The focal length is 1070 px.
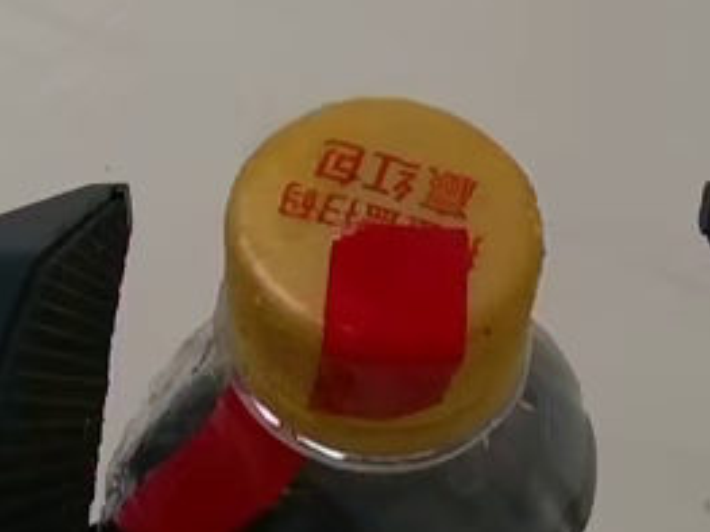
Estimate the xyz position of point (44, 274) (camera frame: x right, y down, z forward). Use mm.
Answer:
(-23, 1, 77)

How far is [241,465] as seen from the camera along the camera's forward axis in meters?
0.11

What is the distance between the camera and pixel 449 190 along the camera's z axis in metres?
0.10

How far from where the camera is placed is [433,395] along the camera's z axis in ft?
0.32

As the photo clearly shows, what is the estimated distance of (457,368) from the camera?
9.6 centimetres

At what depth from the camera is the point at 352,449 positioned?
0.10 m

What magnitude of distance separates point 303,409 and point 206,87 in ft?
0.94

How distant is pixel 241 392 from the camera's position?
108mm

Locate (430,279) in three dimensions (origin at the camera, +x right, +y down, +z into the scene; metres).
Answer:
(0.007, 0.001, 0.096)

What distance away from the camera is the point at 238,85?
373 millimetres

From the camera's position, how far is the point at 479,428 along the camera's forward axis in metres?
0.11

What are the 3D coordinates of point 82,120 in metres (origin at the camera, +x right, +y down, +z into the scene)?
(-0.095, -0.051, 0.365)

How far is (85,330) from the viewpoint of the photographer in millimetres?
85

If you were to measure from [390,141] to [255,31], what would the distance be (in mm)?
304
